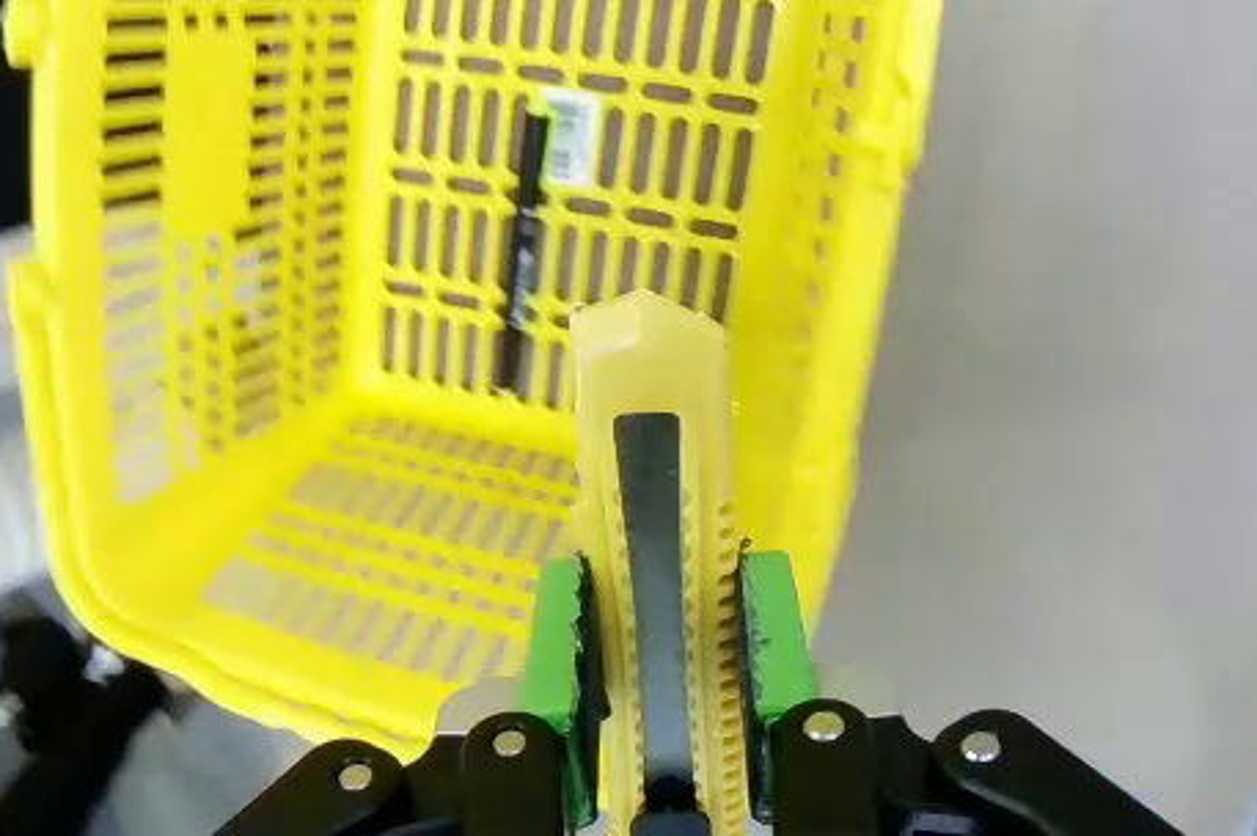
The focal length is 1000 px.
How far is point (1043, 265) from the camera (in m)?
0.401
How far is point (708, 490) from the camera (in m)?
0.136
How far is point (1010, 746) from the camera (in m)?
0.096
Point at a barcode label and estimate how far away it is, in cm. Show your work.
Position in the image: (570, 158)
Endpoints: (573, 92), (573, 185)
Size in pixels = 185 - 92 = 93 px
Physical size ≈ 4.0 cm
Distance from the camera = focal length × physical size / size in pixels = 1000 × 4.0 / 93 = 43.0 cm
